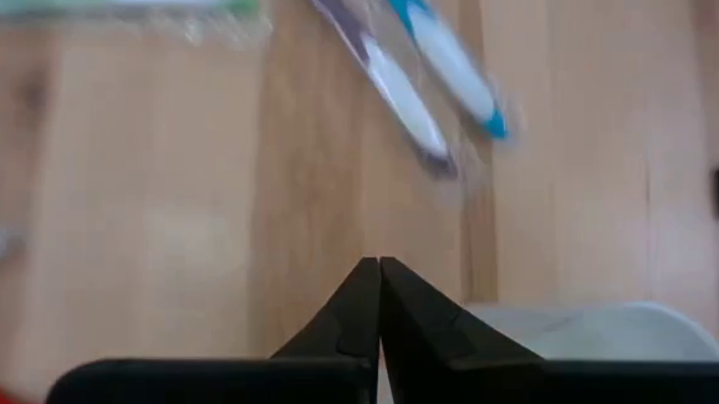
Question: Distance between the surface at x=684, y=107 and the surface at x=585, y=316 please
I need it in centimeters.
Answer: Around 11.6 centimeters, point to point.

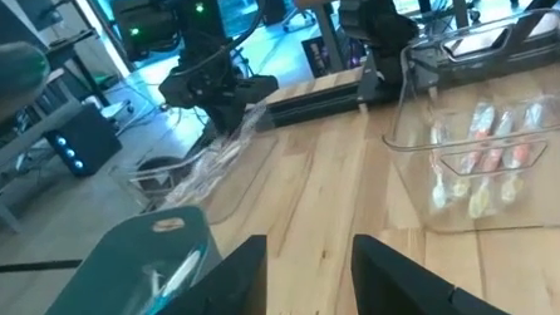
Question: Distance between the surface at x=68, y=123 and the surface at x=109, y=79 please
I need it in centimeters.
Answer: Around 135.1 centimeters, point to point.

